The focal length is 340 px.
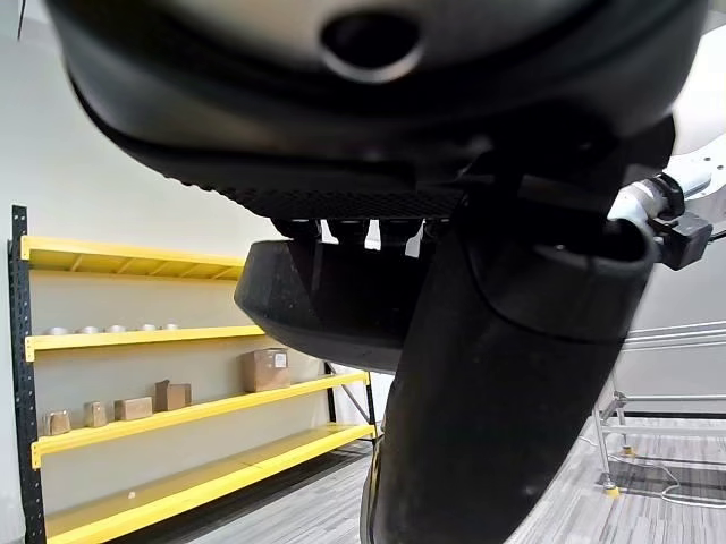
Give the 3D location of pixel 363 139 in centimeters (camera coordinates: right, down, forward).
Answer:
(-0.3, -2.6, 6.1)

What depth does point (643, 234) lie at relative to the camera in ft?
0.222

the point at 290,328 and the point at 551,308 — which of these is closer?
the point at 551,308

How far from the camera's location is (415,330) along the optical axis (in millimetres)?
88

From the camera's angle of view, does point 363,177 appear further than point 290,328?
No

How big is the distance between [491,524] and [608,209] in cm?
7.9

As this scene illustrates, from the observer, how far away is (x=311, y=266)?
122 millimetres

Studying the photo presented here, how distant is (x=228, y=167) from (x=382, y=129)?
0.031 metres

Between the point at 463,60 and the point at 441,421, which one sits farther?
the point at 441,421

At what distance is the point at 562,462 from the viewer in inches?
3.21

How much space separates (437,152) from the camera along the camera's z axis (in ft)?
0.209

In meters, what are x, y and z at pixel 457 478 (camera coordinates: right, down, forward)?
(0.018, 0.044, 0.079)

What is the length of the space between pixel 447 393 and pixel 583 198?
0.150 feet

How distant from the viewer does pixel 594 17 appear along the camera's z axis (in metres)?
0.042

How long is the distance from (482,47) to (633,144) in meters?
0.033

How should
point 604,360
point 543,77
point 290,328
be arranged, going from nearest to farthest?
point 543,77 → point 604,360 → point 290,328

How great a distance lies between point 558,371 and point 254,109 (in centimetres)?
7.3

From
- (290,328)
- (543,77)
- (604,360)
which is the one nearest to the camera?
(543,77)

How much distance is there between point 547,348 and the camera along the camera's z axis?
0.212 ft

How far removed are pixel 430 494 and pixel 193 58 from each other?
0.327 ft

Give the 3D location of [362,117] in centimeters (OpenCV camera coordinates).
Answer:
(-0.3, -2.9, 5.9)

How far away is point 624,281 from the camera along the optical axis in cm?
6.3

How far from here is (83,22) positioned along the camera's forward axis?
0.044 metres
